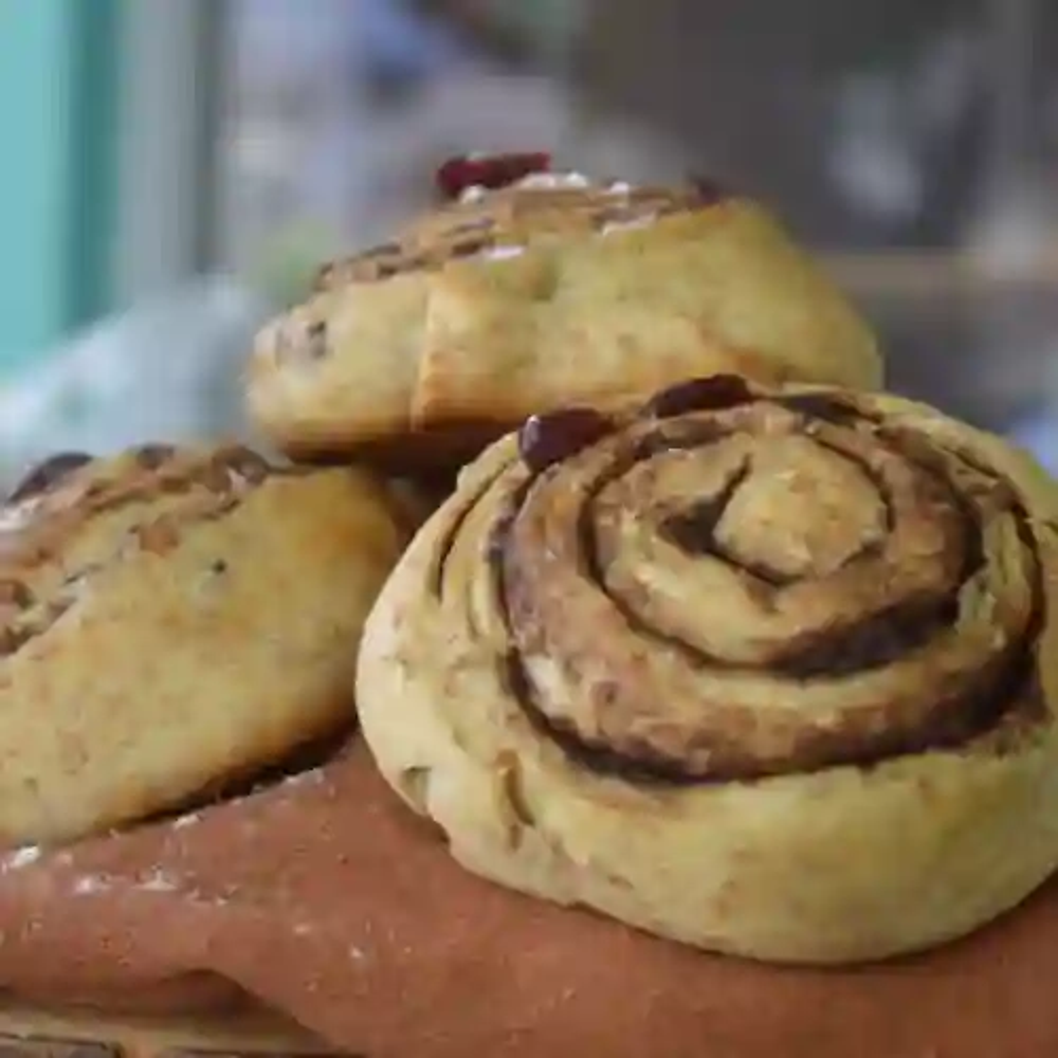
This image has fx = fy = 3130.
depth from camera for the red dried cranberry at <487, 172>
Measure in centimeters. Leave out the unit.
44.4
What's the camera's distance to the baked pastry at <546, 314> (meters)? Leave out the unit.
0.402
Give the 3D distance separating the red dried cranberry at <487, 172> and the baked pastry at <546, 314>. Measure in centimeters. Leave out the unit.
4.9
